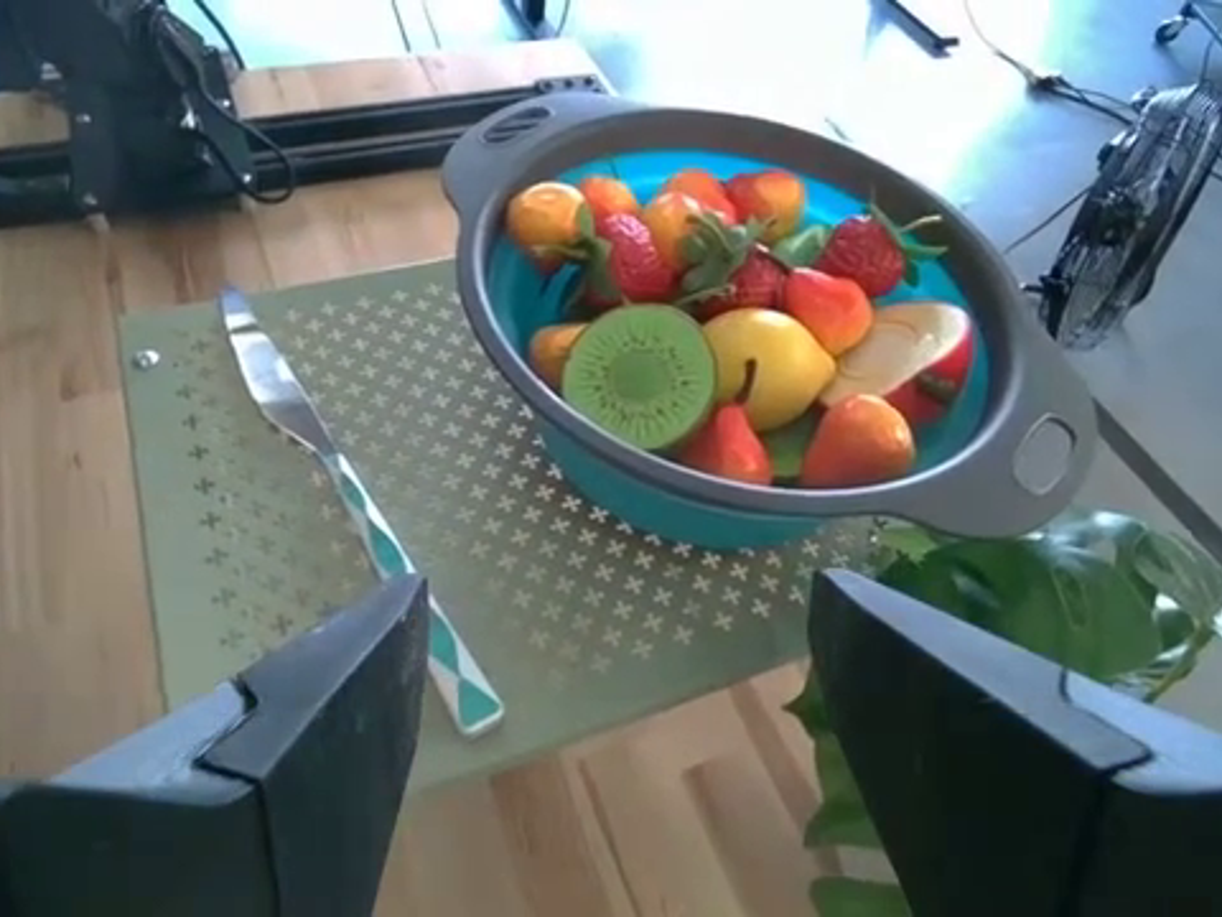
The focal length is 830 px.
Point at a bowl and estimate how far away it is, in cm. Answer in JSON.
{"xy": [1001, 467], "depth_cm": 24.1}
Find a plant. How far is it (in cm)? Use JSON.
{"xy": [1103, 594], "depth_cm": 23.1}
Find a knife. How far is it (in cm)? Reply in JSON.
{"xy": [276, 390], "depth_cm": 33.0}
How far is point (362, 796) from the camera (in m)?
0.079
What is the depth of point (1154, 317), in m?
2.034
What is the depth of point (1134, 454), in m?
1.743
